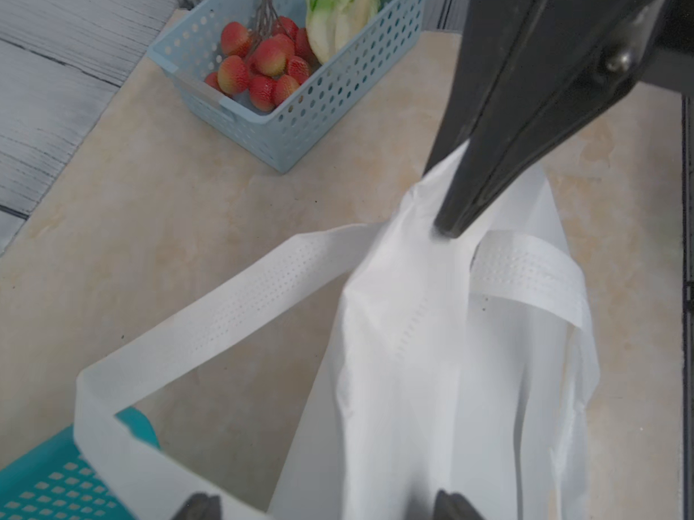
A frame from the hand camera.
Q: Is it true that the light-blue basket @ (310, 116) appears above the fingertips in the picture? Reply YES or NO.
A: YES.
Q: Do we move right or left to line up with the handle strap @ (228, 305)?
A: Left, no doubt.
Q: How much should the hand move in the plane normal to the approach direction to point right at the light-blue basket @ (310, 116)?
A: Move 2 mm left and 56 mm up.
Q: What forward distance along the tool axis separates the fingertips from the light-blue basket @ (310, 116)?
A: Close to 386 mm.
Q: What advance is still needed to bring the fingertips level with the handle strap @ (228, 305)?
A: 71 mm.
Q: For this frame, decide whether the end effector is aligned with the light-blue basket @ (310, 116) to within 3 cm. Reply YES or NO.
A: NO
